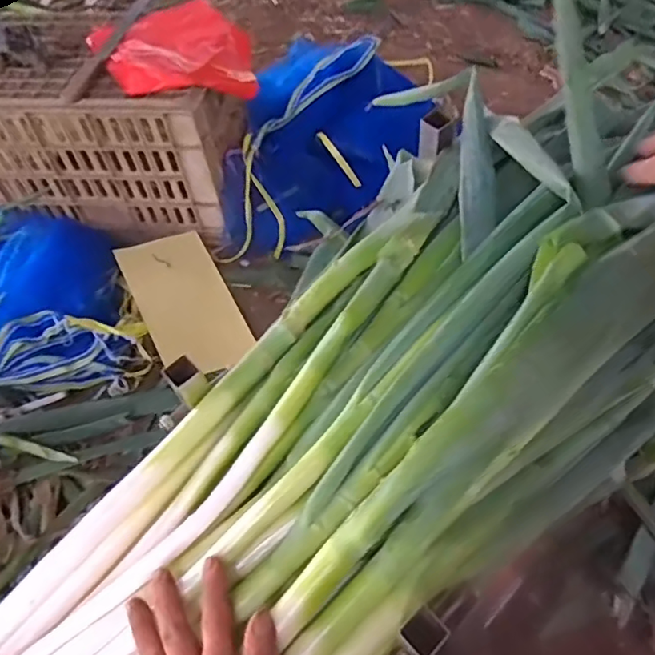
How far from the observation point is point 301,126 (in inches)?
43.25

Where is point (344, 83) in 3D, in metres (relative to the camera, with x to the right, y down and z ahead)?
(0.037, -0.506, 1.182)

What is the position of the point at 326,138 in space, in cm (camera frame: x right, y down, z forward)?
(-0.1, -35.8, 107.5)

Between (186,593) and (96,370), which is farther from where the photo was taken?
(96,370)

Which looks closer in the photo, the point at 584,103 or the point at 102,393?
the point at 584,103

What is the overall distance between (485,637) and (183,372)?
55.3cm

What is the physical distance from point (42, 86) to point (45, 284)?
1.118ft

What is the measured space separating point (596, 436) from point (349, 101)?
913mm

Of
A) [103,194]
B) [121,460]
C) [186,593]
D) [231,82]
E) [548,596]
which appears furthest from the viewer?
[103,194]

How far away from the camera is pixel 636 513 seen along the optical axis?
2.480ft

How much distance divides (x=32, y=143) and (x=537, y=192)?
89.1 cm

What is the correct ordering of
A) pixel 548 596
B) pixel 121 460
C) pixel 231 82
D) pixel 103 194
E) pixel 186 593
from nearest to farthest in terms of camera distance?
pixel 186 593 → pixel 548 596 → pixel 121 460 → pixel 231 82 → pixel 103 194

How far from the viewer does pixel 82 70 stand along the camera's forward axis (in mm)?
1000

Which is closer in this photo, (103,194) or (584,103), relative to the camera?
(584,103)

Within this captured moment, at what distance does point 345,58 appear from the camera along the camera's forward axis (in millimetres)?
1135

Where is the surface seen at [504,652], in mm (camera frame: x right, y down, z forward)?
(230, 424, 722)

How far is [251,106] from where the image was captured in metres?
1.189

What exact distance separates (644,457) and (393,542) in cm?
37.3

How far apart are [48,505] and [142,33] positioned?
83.3cm

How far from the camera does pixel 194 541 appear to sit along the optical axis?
1.539 ft

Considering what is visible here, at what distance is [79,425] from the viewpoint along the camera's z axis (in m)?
0.900

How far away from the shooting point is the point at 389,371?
45.7 cm

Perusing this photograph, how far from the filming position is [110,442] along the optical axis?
3.018 feet
